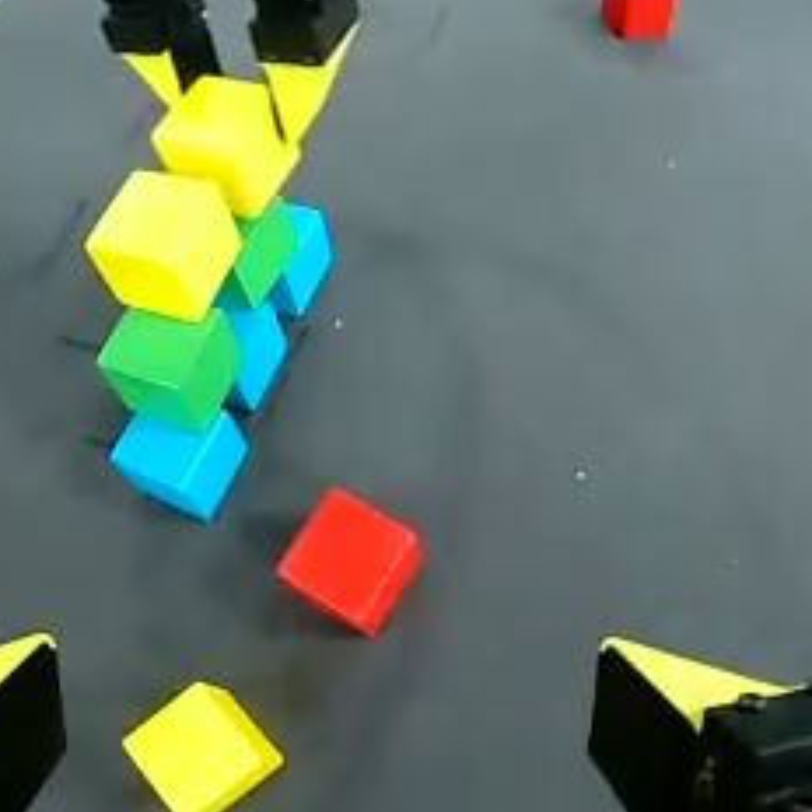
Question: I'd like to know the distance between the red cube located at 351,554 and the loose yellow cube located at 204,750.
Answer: 7.0 cm

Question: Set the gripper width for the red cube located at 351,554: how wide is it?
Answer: 3.6 cm

